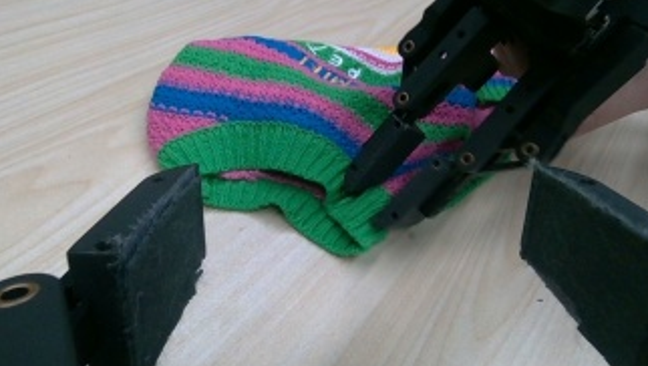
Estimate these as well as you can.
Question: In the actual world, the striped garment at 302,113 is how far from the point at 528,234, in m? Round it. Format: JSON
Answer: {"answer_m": 0.14}

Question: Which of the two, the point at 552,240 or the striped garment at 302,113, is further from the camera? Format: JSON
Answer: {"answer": "striped garment at 302,113"}

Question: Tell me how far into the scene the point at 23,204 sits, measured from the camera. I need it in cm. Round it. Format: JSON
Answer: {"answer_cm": 18}

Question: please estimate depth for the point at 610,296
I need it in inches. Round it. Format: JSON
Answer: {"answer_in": 3}

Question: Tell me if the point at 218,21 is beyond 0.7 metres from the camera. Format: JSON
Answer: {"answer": false}

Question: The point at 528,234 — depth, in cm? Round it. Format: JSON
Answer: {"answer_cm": 10}

